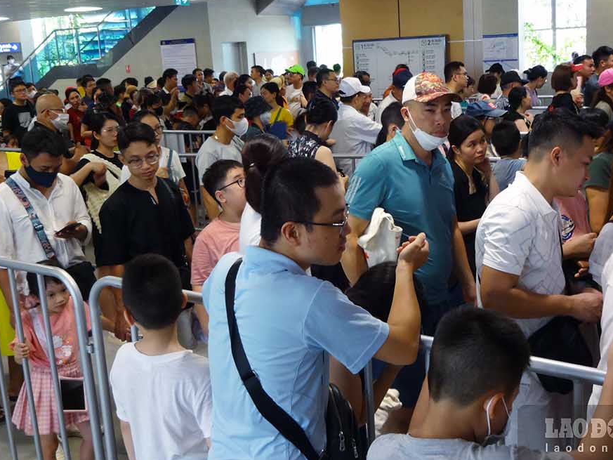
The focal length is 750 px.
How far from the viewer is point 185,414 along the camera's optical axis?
2.51 meters

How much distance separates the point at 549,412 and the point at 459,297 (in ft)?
4.20

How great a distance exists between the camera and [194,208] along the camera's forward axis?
866 centimetres

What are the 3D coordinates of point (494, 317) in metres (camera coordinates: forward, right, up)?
(1.63, 0.42, -0.19)

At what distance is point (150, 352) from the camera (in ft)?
8.42

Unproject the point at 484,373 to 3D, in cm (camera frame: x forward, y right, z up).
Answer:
(157, 38, -31)

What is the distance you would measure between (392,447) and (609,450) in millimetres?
496

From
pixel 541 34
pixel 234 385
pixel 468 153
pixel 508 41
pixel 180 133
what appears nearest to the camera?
pixel 234 385

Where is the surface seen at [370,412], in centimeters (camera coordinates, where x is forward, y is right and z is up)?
(240, 21, -59)

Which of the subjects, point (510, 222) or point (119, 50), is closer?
point (510, 222)

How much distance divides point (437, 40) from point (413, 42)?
1.60 feet

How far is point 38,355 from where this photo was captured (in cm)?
374

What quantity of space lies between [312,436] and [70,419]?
2156 mm

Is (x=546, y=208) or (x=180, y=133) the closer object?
(x=546, y=208)

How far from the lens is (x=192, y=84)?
13.1 meters

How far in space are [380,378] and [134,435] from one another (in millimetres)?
854

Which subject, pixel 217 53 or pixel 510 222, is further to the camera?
pixel 217 53

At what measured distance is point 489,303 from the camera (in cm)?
265

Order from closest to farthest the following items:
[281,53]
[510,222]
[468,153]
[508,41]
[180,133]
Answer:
1. [510,222]
2. [468,153]
3. [180,133]
4. [508,41]
5. [281,53]

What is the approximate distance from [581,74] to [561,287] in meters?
9.35

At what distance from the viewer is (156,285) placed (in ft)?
8.42

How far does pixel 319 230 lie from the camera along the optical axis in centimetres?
195

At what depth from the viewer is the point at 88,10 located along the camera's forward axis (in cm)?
2305
